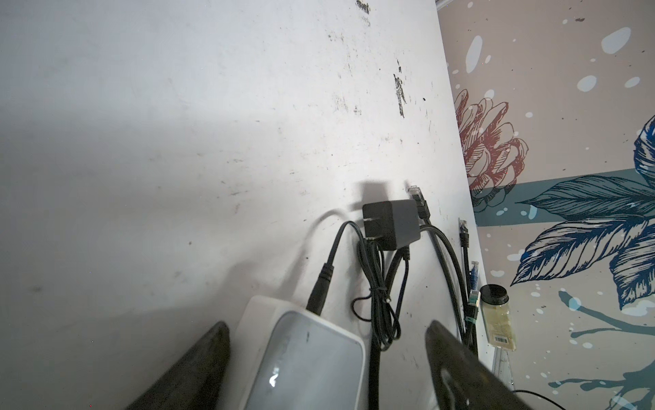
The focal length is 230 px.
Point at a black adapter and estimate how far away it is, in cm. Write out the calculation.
Location: (390, 217)
Edge pixels: (388, 201), (394, 249)
Span in the image = √((394 - 388)² + (249 - 201)²) = 48 px
Physical span ≈ 3.4 cm
Distance = focal length · physical span / span in the image = 230 · 3.4 / 48 = 16.3 cm
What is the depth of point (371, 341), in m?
0.17
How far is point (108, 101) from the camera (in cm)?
7.9
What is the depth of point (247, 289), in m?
0.11
